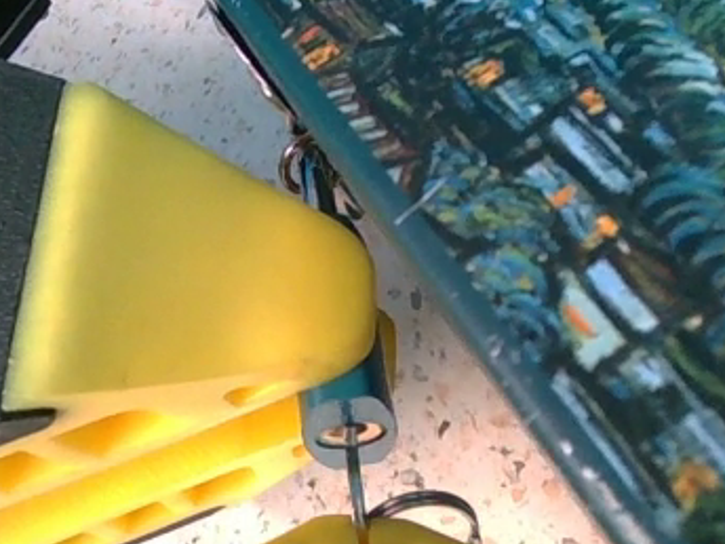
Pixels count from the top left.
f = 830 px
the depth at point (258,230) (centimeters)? The depth is 9.0cm.
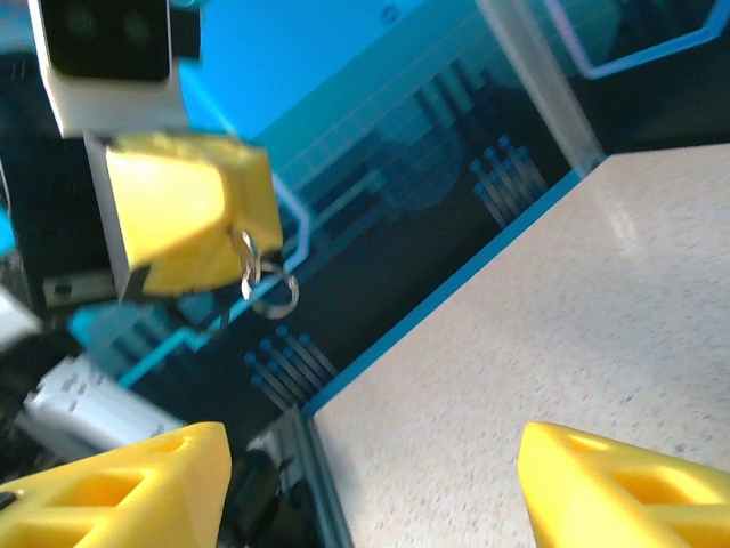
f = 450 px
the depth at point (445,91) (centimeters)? The depth is 79.4cm.
